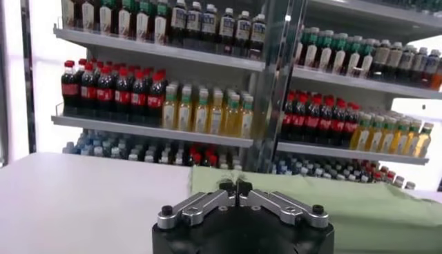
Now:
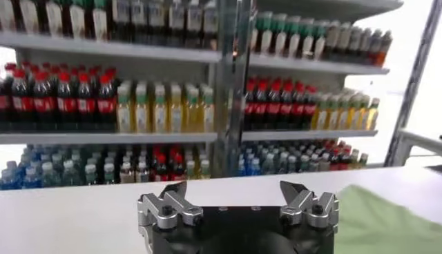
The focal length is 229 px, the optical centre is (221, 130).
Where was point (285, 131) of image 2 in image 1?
[322, 146]
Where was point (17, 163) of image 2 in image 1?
[74, 145]
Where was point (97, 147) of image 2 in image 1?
[140, 140]
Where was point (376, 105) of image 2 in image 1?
[428, 131]
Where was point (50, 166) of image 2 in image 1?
[100, 150]
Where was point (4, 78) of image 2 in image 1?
[77, 70]
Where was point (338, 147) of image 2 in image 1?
[379, 171]
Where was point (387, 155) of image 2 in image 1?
[438, 188]
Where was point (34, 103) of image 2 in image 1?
[96, 92]
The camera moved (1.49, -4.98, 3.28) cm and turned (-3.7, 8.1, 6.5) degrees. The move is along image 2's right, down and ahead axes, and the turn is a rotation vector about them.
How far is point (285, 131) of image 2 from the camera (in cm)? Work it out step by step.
Match in image 1: (322, 146)
Lens distortion: small
Corrected for the turn = (322, 146) rotated by (3.7, -8.1, -6.5) degrees = (286, 122)
Shift in y = 122 − 131 = -9 px, too small to triangulate
Depth by eye ≈ 116.0 cm
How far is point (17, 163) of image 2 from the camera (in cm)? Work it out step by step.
Match in image 1: (74, 145)
Lens distortion: small
Corrected for the turn = (74, 145) rotated by (3.7, -8.1, -6.5) degrees = (27, 151)
Shift in y = 151 − 163 = -12 px
Pixels from centre = 151 − 130 = 21 px
Depth = (focal length × move down − pixels from centre × move ahead) ÷ shift = (229 × (-4.98) − 21 × 3.28) ÷ (-12) = (-1140.42 − 68.88) ÷ (-12) = -1209.3 ÷ (-12) = 100.8 cm
